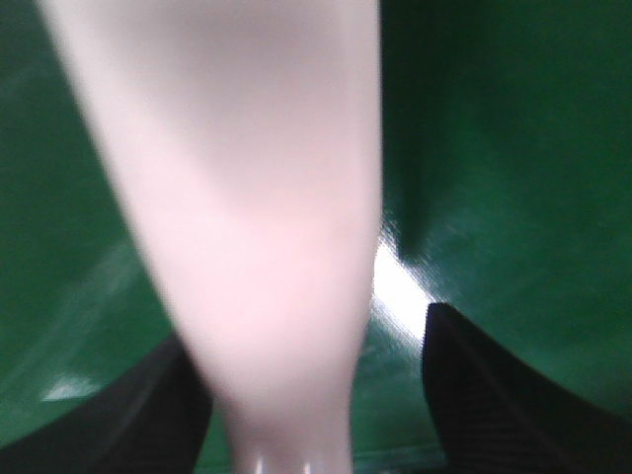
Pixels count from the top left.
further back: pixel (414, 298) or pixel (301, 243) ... pixel (414, 298)
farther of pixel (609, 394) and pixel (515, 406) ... pixel (609, 394)
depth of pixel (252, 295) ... 8.4 cm
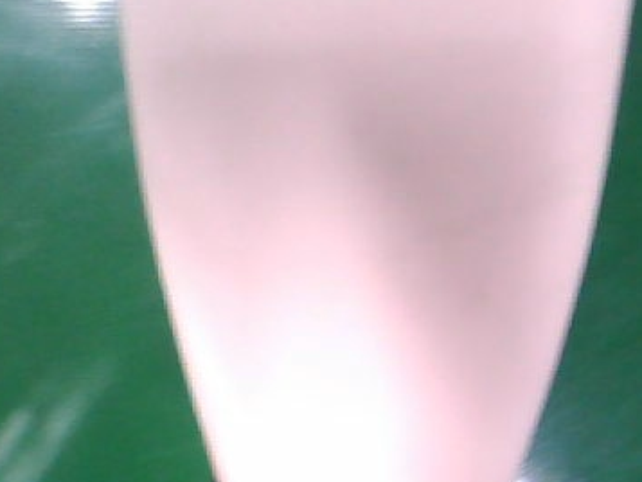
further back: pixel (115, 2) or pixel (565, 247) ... pixel (115, 2)
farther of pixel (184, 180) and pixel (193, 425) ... pixel (193, 425)
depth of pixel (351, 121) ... 7.7 cm
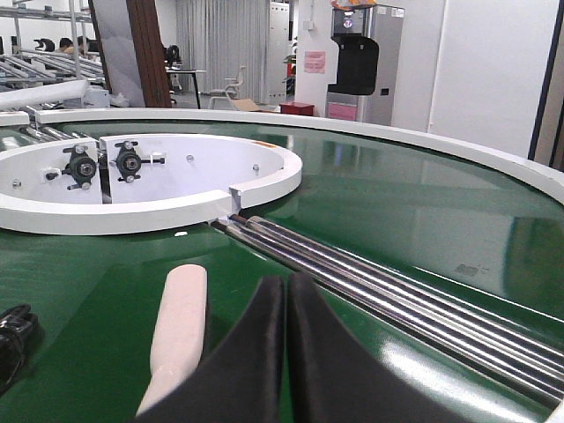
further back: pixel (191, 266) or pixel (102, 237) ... pixel (102, 237)
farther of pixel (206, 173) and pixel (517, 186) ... pixel (206, 173)
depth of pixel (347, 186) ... 89.8 cm
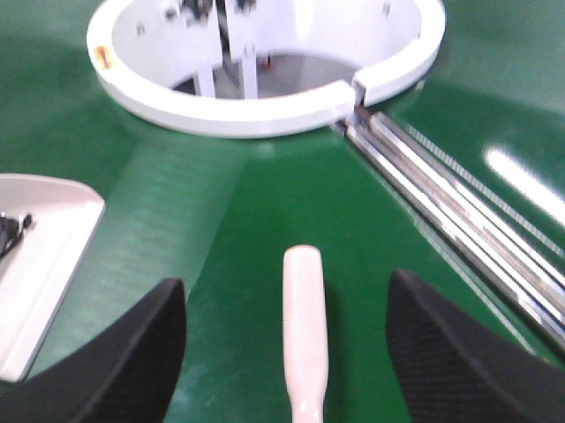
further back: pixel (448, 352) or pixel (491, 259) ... pixel (491, 259)
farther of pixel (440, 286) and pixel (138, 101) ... pixel (138, 101)
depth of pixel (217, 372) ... 41.2 cm
